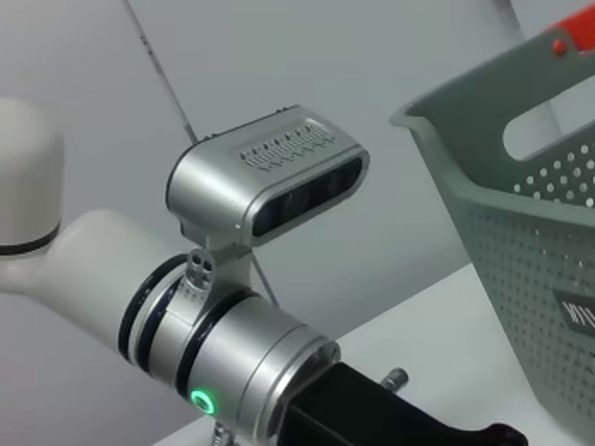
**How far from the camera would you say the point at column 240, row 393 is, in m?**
0.453

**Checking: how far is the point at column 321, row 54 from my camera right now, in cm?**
86.7

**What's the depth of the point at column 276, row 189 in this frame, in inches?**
17.5

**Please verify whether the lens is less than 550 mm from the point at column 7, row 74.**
no

